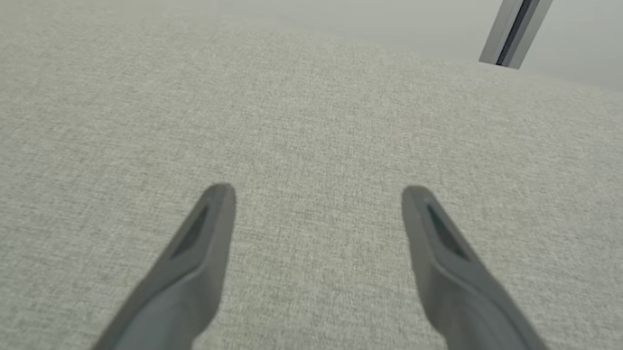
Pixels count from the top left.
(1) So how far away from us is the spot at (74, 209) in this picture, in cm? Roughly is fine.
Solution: I'd estimate 20 centimetres.
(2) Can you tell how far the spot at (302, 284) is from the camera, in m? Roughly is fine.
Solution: Approximately 0.18 metres.
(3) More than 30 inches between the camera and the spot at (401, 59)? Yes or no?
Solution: no
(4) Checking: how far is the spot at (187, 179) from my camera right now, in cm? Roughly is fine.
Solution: Maybe 22 centimetres.
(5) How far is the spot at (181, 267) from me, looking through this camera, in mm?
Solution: I'd say 79 millimetres.
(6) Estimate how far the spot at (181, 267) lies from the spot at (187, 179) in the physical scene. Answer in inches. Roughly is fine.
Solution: It comes to 6 inches.
